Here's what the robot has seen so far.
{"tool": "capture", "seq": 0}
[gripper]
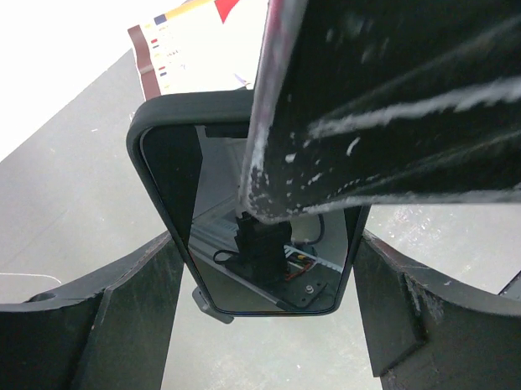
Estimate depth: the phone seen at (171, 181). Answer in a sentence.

Its depth is about 105 mm.

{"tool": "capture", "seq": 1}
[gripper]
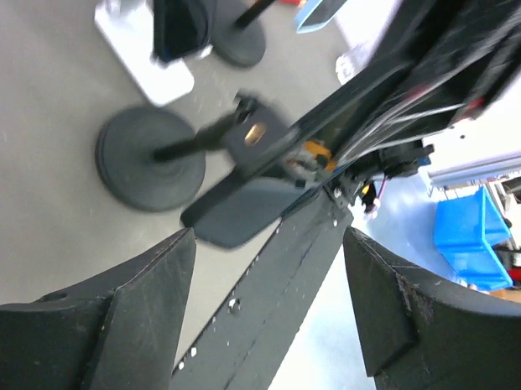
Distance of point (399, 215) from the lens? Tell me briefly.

704 mm, roughly.

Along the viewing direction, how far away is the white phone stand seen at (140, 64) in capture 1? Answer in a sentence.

The white phone stand seen at (140, 64) in capture 1 sits about 353 mm away.

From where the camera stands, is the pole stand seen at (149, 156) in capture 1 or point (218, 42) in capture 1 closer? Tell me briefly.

The pole stand seen at (149, 156) in capture 1, it seems.

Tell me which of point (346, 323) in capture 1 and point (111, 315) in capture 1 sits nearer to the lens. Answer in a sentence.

Point (111, 315) in capture 1 is closer.

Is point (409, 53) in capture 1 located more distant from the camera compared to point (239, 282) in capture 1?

No.

